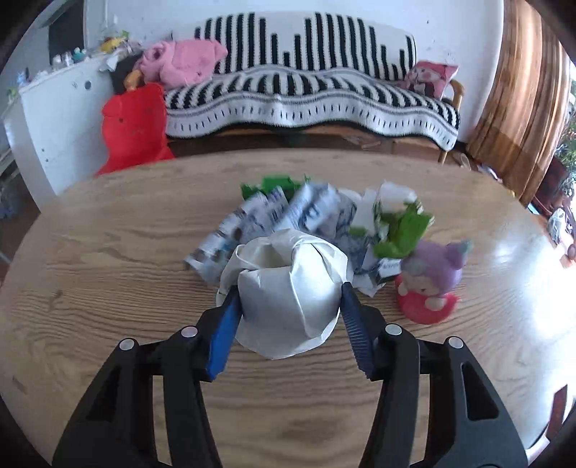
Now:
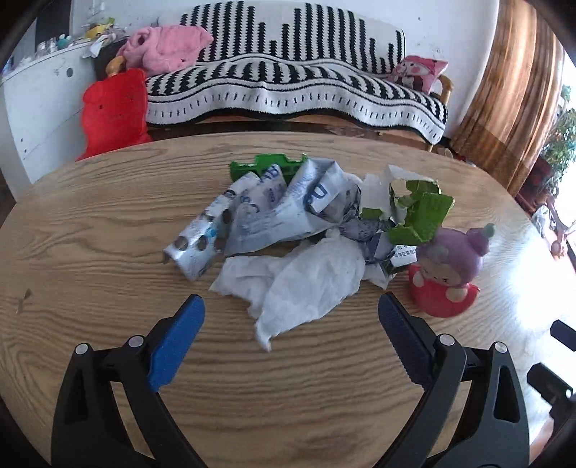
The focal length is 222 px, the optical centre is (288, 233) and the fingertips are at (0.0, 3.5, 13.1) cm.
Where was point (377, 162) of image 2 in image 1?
[380, 176]
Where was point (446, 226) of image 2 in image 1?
[438, 238]
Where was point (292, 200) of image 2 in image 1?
[289, 221]
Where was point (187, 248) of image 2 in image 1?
[204, 259]
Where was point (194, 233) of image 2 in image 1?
[210, 247]
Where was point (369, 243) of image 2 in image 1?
[358, 256]
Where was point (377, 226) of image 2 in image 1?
[365, 241]
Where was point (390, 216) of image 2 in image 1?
[377, 232]
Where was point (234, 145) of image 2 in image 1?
[247, 164]
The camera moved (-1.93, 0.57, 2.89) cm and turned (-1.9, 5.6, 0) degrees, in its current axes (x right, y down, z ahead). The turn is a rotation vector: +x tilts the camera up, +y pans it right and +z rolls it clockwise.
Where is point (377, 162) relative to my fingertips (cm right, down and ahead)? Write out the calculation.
Same point in image 1: (380, 176)
Lens distortion: small
With the camera's turn undone = (380, 176) rotated by (1.9, -5.6, 0) degrees = (356, 170)
Shift in x = 356 − 377 = -21 px
Pixels from centre = 356 − 288 = 68 px
Depth = (focal length × move right − pixels from centre × move ahead) / shift = (222 × (-1.93) − 68 × 2.89) / (-21) = (-428.46 − 196.52) / (-21) = -624.98 / (-21) = 29.8 cm
Right of the camera ≈ 13.1 cm
Down from the camera ≈ -10.5 cm
Offset = (right, down, depth) − fingertips = (13.1, -10.5, 29.8) − (0.0, 3.5, 13.1) = (13.1, -14.0, 16.7) cm
Is that point where the fingertips would close? no
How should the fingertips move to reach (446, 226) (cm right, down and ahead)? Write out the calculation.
Same point in image 1: (438, 238)
Lens distortion: too large to triangulate
Estimated depth ≈ 22.0 cm
Right of the camera ≈ 19.3 cm
Down from the camera ≈ -0.8 cm
Offset = (right, down, depth) − fingertips = (19.3, -0.8, 22.0) − (0.0, 3.5, 13.1) = (19.3, -4.3, 8.9) cm
Is that point where the fingertips would close? no
